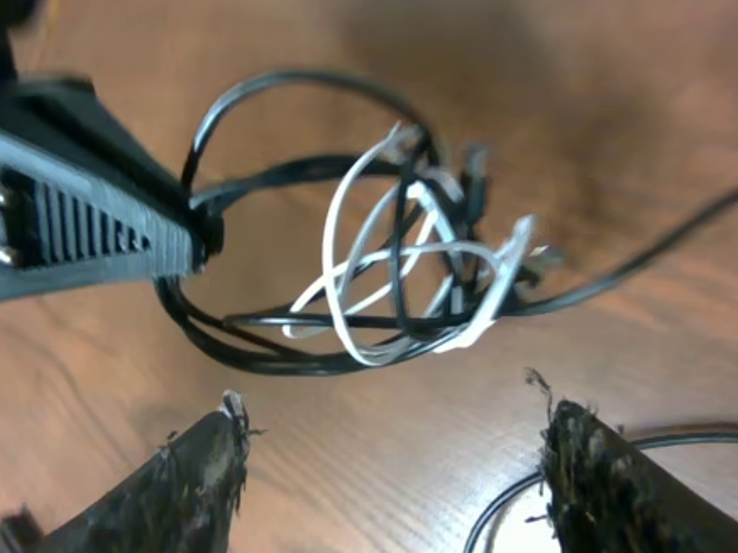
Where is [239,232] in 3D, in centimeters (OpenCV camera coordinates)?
(-10.6, -3.6, 45.2)

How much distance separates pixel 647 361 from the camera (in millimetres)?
260

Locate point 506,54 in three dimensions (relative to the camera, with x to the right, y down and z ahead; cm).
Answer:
(8.5, -13.6, 33.2)

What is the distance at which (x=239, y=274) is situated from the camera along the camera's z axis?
44.4 centimetres

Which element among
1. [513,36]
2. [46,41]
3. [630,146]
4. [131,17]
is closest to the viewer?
[630,146]

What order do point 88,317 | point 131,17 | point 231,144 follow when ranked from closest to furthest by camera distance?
point 231,144 → point 88,317 → point 131,17

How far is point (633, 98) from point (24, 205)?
0.28 m

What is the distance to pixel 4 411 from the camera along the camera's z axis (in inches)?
25.43

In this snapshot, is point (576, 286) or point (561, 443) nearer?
point (561, 443)

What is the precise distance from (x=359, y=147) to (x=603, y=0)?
177 mm

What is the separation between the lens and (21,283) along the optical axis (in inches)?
7.13

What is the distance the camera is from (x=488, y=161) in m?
0.33

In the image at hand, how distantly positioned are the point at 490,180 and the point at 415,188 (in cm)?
14.9

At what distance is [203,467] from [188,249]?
0.11 meters

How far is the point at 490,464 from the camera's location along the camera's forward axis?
0.30m

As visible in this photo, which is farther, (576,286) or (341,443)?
(341,443)

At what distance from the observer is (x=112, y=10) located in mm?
665

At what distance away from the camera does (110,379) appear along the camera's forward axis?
527mm

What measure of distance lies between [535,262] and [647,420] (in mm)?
94

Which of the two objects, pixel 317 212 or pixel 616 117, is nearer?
pixel 616 117

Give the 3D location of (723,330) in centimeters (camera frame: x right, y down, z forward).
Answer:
(16.0, 2.4, 24.3)

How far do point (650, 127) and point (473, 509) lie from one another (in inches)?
8.75

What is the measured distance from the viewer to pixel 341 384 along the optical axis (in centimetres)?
36.5
